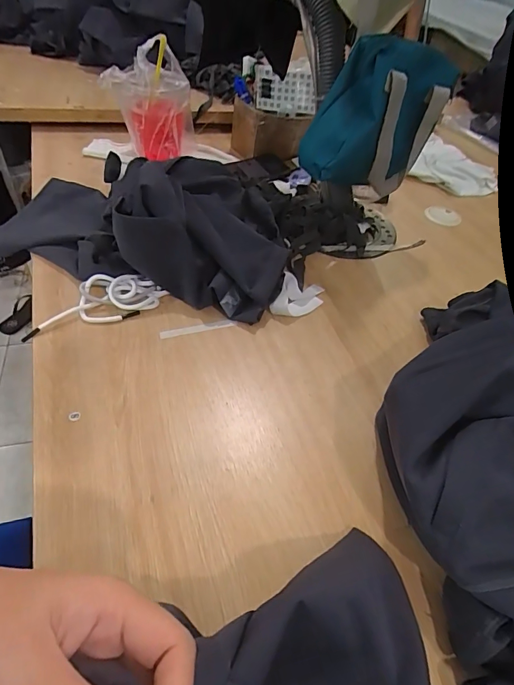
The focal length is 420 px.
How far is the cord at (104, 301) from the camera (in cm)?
52.5
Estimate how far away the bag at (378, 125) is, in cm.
54.1
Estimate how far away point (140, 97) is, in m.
0.72
